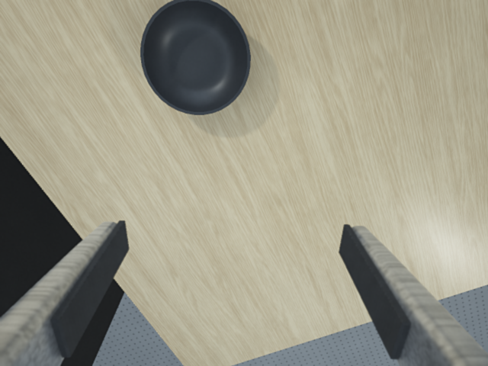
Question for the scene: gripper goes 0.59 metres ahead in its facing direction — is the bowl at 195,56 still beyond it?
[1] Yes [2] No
[2] No

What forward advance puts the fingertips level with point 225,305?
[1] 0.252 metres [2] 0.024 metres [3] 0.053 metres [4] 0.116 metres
[1] 0.252 metres

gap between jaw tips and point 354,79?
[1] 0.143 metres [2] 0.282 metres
[2] 0.282 metres

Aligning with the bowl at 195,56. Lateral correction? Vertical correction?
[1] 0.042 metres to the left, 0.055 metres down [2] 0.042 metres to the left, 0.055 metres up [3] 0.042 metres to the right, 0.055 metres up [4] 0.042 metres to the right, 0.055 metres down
[2] 0.042 metres to the left, 0.055 metres up

